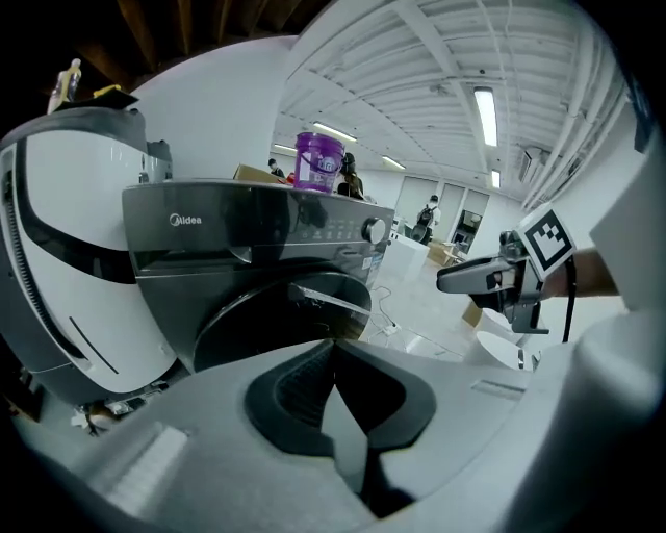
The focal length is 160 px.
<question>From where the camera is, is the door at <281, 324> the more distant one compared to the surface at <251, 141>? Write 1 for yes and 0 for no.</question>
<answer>0</answer>
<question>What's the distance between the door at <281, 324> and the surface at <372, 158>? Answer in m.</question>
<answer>6.10 m</answer>
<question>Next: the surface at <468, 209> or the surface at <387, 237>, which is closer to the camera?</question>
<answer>The surface at <387, 237></answer>
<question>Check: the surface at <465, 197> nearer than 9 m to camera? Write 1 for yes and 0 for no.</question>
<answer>1</answer>
